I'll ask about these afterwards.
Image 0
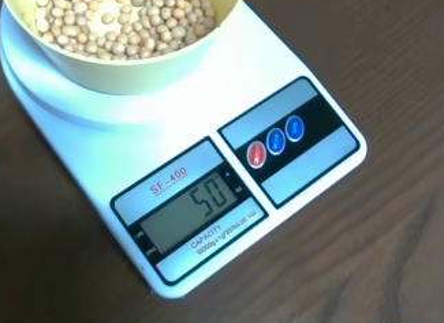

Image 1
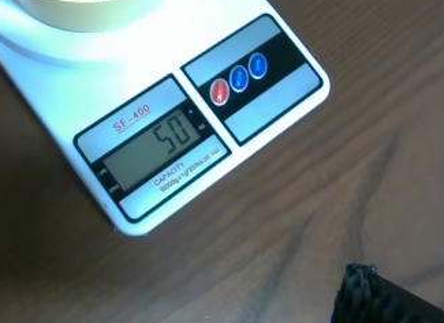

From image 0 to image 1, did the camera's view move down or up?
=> down
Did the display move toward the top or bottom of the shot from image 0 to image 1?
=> top
